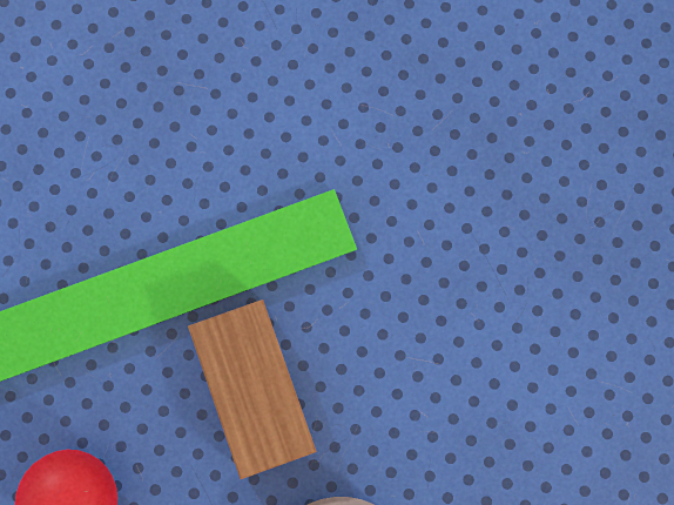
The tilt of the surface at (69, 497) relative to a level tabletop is 22 deg.
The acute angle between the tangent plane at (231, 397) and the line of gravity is 90 deg.
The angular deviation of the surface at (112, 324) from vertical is 90 deg.
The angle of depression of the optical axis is 83 deg.
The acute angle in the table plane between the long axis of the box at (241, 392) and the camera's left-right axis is 70 deg.
